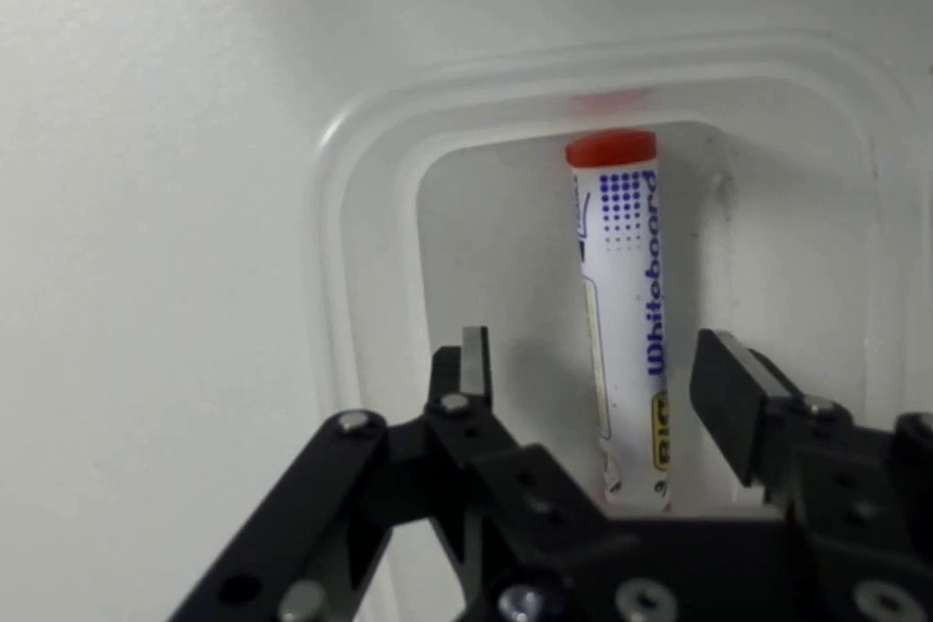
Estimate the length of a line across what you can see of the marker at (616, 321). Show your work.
Actual size ≈ 1.8 cm
Edges: (588, 323), (664, 320)
Apparent size = √((664 - 588)² + (323 - 320)²) = 76 px
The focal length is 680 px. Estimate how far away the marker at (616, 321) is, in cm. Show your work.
Depth = focal length × actual size / apparent size = 680 × 1.8 / 76 = 16.1 cm
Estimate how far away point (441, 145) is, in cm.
17.1
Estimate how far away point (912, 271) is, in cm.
17.8
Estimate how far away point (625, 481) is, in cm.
17.7
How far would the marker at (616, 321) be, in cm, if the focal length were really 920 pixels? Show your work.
Depth = focal length × actual size / apparent size = 920 × 1.8 / 76 = 21.8 cm
